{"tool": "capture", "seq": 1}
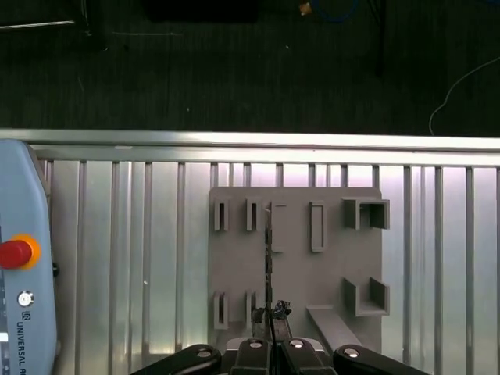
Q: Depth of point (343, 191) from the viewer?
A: 14.6 in
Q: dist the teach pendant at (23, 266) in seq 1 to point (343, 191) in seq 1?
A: 14.3 in
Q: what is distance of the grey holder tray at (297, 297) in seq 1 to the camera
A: 14.4 in
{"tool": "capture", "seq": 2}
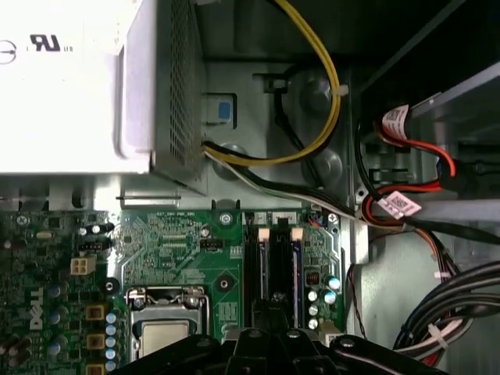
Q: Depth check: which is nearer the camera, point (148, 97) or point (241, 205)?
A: point (148, 97)
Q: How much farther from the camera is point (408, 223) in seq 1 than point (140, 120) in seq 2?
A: 12.3 in
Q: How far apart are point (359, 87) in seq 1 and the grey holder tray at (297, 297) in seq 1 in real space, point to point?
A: 41.3 in
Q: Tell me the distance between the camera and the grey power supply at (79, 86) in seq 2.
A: 2.7 in
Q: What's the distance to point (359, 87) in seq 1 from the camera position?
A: 47.0 in
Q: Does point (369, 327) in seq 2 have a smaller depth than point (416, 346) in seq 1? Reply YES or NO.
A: YES
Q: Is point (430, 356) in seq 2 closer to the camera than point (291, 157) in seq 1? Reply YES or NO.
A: YES
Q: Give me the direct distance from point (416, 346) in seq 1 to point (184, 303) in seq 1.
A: 11.4 in
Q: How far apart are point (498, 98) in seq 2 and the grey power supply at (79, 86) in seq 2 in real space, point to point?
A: 6.2 in
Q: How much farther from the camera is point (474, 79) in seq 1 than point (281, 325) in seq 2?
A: 43.1 in
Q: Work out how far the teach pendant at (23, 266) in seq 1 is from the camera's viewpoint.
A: 12.8 in
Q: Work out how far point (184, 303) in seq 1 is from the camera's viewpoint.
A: 14.6 in
